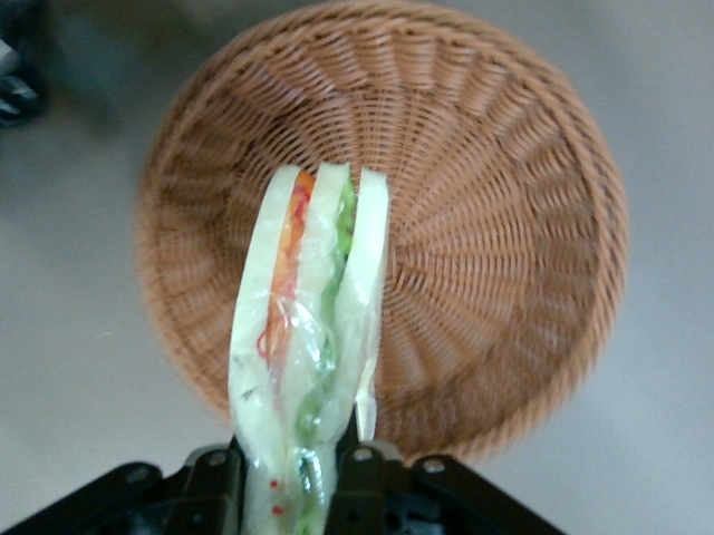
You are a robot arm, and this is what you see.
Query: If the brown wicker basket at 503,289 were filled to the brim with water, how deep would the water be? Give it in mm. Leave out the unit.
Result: 44
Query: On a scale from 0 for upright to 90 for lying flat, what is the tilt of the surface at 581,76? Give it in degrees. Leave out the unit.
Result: 90
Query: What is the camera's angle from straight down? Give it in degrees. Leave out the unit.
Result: 18
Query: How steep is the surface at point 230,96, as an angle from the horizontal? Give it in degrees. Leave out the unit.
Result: 54
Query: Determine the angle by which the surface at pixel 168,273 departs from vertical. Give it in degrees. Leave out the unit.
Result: 40
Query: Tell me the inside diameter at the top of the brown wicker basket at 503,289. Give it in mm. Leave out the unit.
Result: 268
